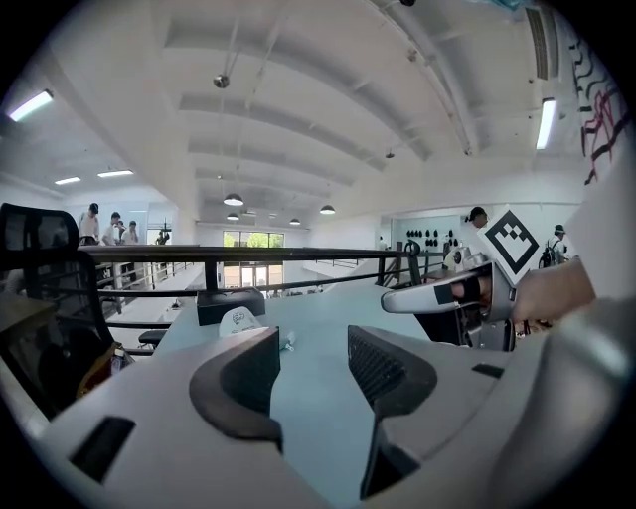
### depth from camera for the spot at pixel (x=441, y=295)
12.2 cm

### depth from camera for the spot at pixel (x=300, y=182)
524.1 cm

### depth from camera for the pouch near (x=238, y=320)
38.2 cm

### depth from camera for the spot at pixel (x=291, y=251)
90.3 cm

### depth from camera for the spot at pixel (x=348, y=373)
28.2 cm

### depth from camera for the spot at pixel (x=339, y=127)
297.3 cm

